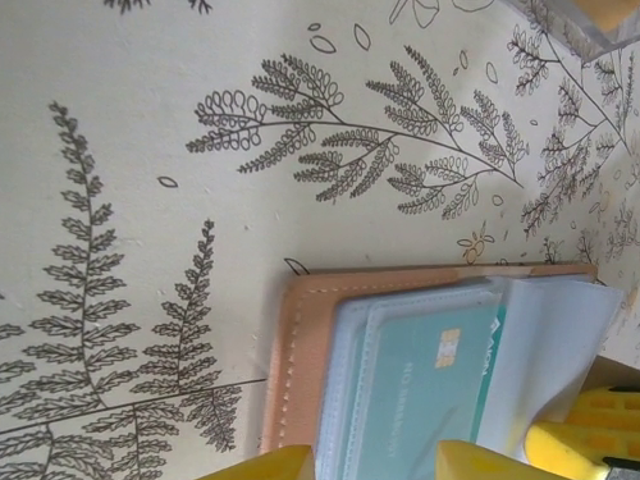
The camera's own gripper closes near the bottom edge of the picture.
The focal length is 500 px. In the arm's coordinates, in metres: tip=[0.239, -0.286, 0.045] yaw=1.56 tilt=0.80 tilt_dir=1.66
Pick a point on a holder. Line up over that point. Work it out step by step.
Holder: pixel (292, 361)
Where the gripper would land: (286, 407)
Error right in the picture ≈ 0.003 m
Error up in the picture ≈ 0.011 m
Picture right, in the arm's axes = (cos(yaw), sin(yaw)) = (cos(1.56), sin(1.56)) = (0.011, 1.000)
Picture up, in the arm's axes = (-sin(yaw), cos(yaw)) = (-1.000, 0.011)
Move = error right × picture right + error up × picture up = 0.003 × (0.011, 1.000) + 0.011 × (-1.000, 0.011) = (-0.011, 0.003) m
Goal = tip + move = (0.239, -0.286) + (-0.011, 0.003) = (0.228, -0.283) m
Distance to move = √((-0.011)² + 0.003²) = 0.011 m
Lined up before the move (within 0.02 m)? 0.011 < 0.02, so yes
